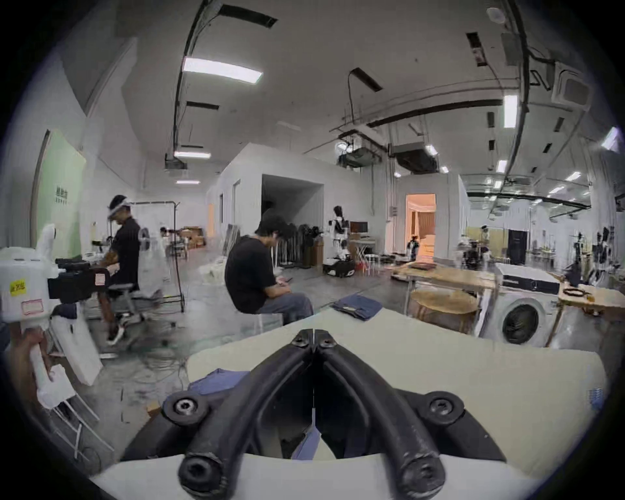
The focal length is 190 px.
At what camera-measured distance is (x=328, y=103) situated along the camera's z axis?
493.0cm

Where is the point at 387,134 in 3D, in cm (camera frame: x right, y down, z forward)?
(274.0, -420.9, 553.8)

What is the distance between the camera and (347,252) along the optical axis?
408.7 cm

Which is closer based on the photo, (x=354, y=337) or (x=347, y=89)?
(x=354, y=337)

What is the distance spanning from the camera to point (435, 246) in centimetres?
533.0

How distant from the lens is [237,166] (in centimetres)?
428.8

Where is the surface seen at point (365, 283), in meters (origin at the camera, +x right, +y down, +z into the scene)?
(1.050, 0.656, 3.571)

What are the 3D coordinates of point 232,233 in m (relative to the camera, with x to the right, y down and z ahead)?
(-1.924, -0.409, 4.181)

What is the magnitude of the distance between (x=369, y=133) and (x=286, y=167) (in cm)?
229.0

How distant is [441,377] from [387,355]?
264 millimetres

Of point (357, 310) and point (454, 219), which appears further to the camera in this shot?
point (454, 219)

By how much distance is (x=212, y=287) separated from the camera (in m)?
3.067

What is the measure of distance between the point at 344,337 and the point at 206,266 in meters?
3.498

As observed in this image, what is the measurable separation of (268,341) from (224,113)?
291.61 inches

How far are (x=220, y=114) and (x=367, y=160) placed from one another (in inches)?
218.30

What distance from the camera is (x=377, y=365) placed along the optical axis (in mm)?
621

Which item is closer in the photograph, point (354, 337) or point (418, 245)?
point (354, 337)

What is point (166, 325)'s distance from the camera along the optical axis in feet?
5.236

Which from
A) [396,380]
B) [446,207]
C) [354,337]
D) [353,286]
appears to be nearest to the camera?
[396,380]

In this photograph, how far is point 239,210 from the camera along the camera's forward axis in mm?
4177

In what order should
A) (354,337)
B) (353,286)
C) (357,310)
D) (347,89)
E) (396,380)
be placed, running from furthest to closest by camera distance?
1. (347,89)
2. (353,286)
3. (357,310)
4. (354,337)
5. (396,380)

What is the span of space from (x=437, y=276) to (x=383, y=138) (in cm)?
418.4

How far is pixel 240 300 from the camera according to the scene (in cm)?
125.1
